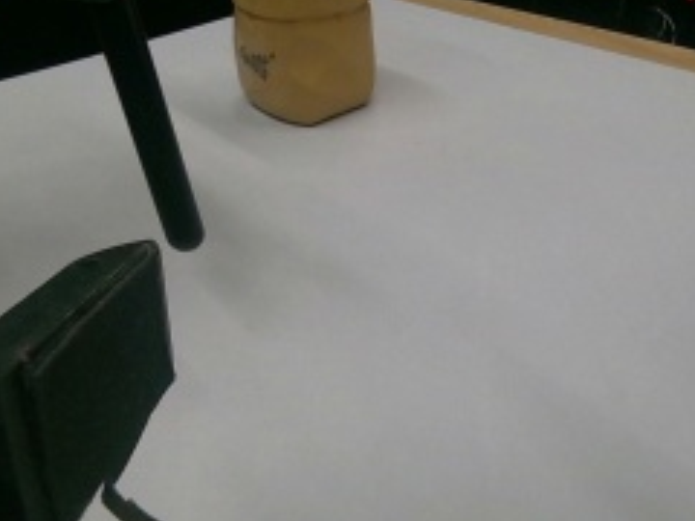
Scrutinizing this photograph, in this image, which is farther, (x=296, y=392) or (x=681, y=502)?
(x=296, y=392)

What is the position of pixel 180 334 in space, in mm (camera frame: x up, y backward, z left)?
(-26, -224, 57)

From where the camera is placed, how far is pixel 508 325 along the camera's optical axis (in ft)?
0.698

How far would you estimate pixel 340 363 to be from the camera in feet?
0.676

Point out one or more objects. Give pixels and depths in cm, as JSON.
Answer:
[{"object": "white sheet", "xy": [531, 201], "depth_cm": 27.4}]

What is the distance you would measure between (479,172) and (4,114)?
290 millimetres

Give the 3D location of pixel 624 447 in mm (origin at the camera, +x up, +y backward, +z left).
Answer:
(-52, -170, -77)

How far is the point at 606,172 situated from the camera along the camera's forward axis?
0.289 metres

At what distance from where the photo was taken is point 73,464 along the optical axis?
0.238ft

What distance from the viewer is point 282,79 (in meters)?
0.336

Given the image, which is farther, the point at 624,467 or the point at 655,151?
the point at 655,151

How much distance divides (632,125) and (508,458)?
226 mm

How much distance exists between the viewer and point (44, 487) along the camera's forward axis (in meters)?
0.068

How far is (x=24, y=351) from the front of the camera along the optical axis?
0.221 feet

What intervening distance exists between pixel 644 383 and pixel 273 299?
0.129 meters

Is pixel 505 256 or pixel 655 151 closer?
pixel 505 256

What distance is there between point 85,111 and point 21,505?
367 millimetres

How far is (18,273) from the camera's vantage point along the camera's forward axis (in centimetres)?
26.2
